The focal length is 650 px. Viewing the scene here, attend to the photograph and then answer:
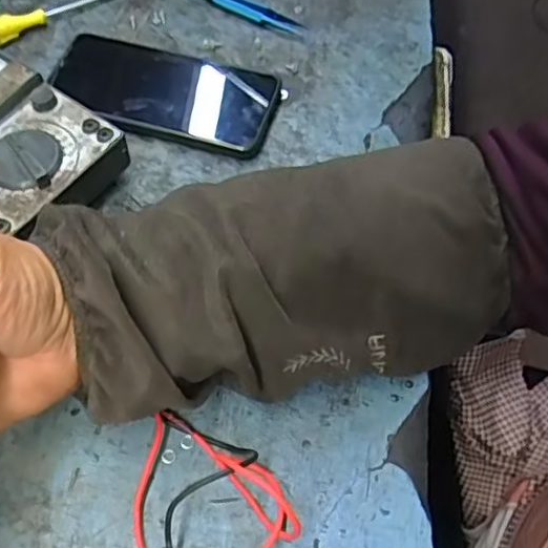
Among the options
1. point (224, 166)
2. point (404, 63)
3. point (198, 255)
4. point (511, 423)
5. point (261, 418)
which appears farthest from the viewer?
point (511, 423)

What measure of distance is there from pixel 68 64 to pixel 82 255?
26.8 centimetres

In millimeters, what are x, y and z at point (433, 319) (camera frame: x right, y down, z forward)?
(80, 25, 341)

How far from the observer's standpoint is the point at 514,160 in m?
0.342

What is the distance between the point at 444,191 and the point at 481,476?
1.220 ft

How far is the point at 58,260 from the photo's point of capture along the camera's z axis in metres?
0.291

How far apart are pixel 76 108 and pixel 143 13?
0.154 meters

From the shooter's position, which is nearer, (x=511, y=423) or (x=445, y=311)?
(x=445, y=311)

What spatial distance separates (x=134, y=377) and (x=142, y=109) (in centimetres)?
24.2

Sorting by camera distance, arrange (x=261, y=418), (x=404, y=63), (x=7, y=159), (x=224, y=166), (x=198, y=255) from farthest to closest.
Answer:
1. (x=404, y=63)
2. (x=224, y=166)
3. (x=7, y=159)
4. (x=261, y=418)
5. (x=198, y=255)

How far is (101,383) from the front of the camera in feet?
0.951

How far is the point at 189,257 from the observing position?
0.313 metres

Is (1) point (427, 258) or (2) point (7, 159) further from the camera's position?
(2) point (7, 159)

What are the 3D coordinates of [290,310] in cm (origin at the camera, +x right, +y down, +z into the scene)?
(0.7, 1.9, 32.0)

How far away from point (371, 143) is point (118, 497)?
0.947 ft

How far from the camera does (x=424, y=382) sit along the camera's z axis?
14.69 inches

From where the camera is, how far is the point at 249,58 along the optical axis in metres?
0.515

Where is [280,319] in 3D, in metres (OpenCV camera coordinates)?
(0.002, 0.024, 0.319)

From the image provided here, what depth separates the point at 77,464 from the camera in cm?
34.0

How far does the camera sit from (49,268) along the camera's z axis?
0.286m

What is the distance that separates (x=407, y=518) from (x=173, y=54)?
366mm

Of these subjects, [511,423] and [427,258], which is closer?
[427,258]

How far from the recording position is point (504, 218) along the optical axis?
1.127 feet
